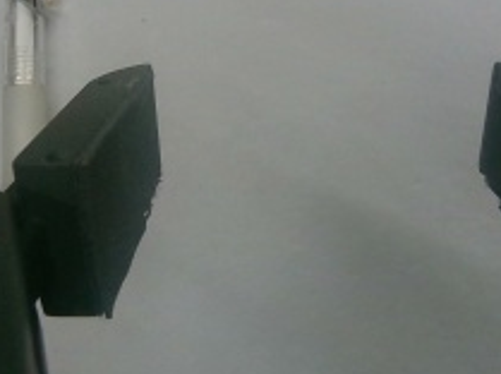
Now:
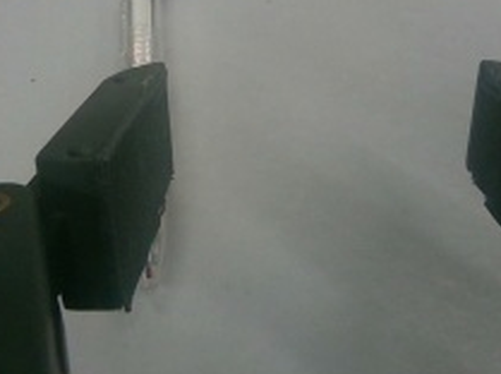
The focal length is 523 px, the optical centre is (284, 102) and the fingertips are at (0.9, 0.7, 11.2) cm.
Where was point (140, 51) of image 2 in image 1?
[20, 71]
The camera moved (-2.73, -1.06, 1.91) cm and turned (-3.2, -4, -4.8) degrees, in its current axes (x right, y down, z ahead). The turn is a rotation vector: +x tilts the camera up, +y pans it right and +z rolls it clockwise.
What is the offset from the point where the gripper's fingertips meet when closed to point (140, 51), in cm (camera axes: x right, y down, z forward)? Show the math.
In image 1: (20, 71)
Lens distortion: small
Corrected for the turn = (20, 71) rotated by (3.2, 4, 4.8) degrees = (67, 23)
Disparity in x = 67 - 140 = -73 px
Pixels from centre = 67 - 284 = -217 px
Depth = (focal length * move right - pixels from centre * move ahead) / disparity = (523 * (-2.73) - (-217) * 1.91) / (-73) = (-1427.79 - (-414.47)) / (-73) = -1013.32 / (-73) = 13.9 cm
Right of the camera = (x - centre x) * depth / focal length = (140 - 284) * 13.9 / 523 = -3.8 cm
Down from the camera = (y - centre y) * depth / focal length = (51 - 102) * 13.9 / 523 = -1.4 cm
Offset = (right, down, depth) - fingertips = (-3.8, -1.4, 13.9) - (0.9, 0.7, 11.2) = (-4.7, -2.1, 2.7) cm
Would the fingertips close on that exact spot? no
